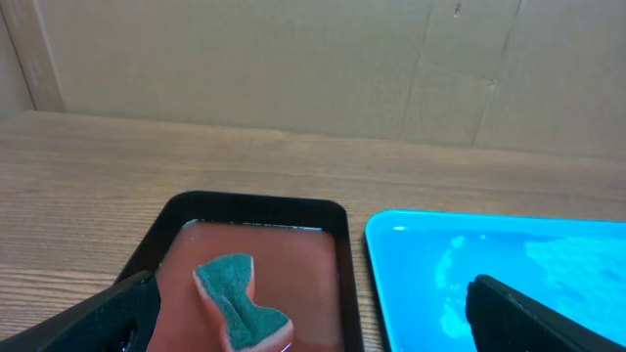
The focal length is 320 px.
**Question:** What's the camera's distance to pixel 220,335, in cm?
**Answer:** roughly 22.9 centimetres

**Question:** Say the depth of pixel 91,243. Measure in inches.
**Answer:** roughly 12.7 inches

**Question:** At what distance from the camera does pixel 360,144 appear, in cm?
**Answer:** roughly 58.7 centimetres

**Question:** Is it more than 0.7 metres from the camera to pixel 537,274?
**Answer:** no

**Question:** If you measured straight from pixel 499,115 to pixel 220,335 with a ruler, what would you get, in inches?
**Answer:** roughly 23.6 inches

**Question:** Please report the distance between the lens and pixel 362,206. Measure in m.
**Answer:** roughly 0.418 metres

